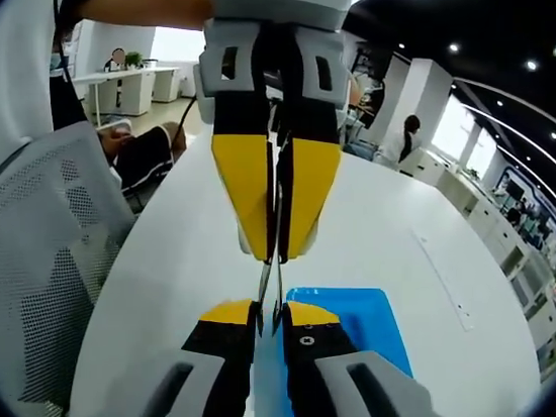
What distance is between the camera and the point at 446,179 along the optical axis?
7.567 ft

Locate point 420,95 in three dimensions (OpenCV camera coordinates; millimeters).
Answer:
(2679, -2099, 2928)

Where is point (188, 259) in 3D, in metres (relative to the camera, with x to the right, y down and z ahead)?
(-0.108, 0.063, 0.238)

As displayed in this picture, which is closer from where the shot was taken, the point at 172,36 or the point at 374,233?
the point at 374,233

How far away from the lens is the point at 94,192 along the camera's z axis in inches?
7.58

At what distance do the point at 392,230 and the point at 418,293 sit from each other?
172 millimetres

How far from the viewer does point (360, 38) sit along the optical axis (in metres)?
3.026

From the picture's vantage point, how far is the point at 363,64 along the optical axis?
1.506m

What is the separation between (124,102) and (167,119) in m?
0.855

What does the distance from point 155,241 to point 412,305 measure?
39.5 cm

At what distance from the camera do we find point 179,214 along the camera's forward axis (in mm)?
293

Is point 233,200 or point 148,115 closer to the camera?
point 233,200

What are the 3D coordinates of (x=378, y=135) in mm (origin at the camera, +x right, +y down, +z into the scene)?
(2202, -1576, 4107)

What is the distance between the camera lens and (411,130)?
1734mm

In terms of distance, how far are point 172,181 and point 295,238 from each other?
33.8 cm

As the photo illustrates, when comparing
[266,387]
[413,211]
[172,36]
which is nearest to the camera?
[266,387]

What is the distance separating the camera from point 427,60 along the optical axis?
2558 mm

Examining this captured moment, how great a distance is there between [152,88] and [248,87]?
3712 millimetres

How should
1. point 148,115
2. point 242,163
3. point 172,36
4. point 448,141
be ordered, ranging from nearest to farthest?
point 242,163, point 148,115, point 172,36, point 448,141

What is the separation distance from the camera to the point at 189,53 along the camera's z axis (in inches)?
125.96

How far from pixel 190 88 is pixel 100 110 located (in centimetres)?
196.0

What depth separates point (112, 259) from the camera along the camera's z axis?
0.219 metres

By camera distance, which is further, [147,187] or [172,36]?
[172,36]
